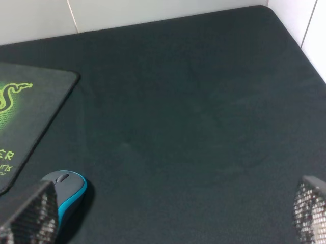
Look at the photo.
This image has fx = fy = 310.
1. closest to cam between the mouse located at (66, 189) and pixel (28, 122)? Format: JSON
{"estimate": "mouse located at (66, 189)"}
2. How far is pixel (24, 160) located from the mouse located at (66, 189)? Answer in cm. Format: JSON
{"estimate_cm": 10.8}
3. If you measured straight from pixel (225, 209) to pixel (186, 189) with a ruler, what would you get? Answer in cm. Format: JSON
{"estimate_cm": 5.4}
4. If you stretched a string from pixel (253, 217) straight to pixel (106, 137), how long would it be? Answer in cm. Format: JSON
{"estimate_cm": 22.9}
5. Work out which of pixel (106, 137) and pixel (253, 217) is closer to the camera. Format: JSON
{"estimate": "pixel (253, 217)"}
6. How far is pixel (225, 209) from where the picture was taken? Answer in cm. Format: JSON
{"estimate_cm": 37.1}
7. What's the distance from my viewpoint to pixel (186, 189)? Answer in cm. Format: JSON
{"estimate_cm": 39.1}
